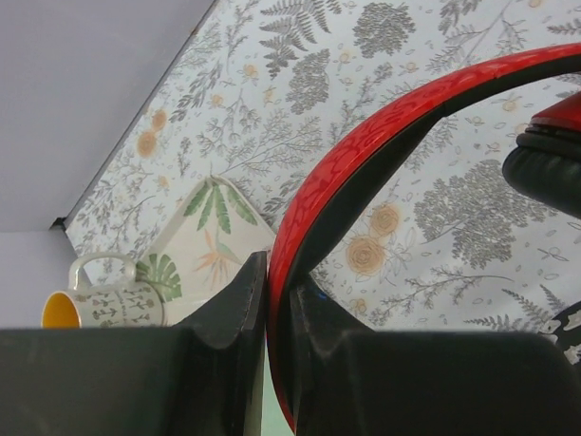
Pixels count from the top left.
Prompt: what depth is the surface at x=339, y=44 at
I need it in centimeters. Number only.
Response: 40.0

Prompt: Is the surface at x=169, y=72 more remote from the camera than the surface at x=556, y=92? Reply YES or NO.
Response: YES

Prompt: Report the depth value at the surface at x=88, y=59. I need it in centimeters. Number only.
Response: 46.7

